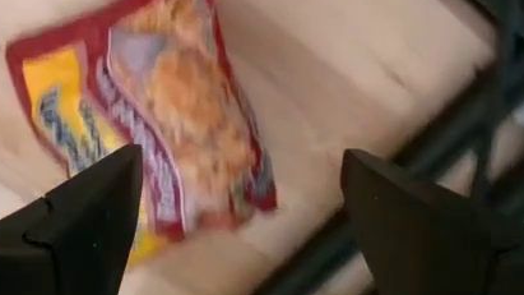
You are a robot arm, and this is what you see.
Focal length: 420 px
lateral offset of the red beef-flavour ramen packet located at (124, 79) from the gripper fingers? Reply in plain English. 0.048 meters to the left to line up with the red beef-flavour ramen packet.
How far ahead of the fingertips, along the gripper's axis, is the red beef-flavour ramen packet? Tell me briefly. 0.082 meters along the approach axis.
